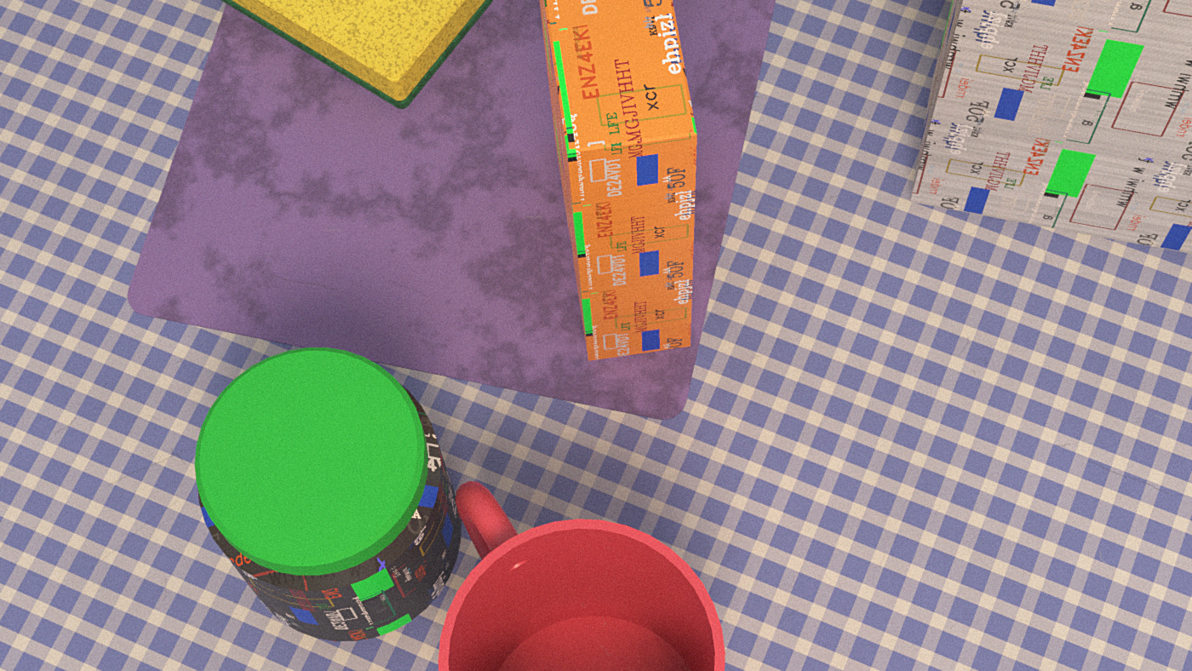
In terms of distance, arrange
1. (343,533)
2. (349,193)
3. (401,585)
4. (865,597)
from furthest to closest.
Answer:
(349,193)
(865,597)
(401,585)
(343,533)

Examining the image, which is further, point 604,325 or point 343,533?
point 604,325

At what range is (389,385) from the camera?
62.6 cm

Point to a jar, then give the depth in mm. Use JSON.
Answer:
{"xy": [329, 493], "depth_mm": 613}

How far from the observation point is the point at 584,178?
23.21 inches

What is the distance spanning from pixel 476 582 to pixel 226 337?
7.86 inches

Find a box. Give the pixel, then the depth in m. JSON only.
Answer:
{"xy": [625, 169], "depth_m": 0.588}

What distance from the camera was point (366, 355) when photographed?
0.73 m

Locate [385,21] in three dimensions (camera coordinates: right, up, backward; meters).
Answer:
(-0.082, 0.122, -0.758)

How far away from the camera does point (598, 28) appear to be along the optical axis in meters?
0.59

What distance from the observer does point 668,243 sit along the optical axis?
641 mm

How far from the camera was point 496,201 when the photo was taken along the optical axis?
2.478ft

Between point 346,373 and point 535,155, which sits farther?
point 535,155

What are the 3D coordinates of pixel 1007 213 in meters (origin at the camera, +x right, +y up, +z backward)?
(0.156, 0.046, -0.740)

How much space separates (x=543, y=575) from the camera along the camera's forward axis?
24.73 inches

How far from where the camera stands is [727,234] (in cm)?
74.8

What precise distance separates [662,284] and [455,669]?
0.16 meters

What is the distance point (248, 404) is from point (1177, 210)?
341mm

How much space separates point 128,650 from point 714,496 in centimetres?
21.7
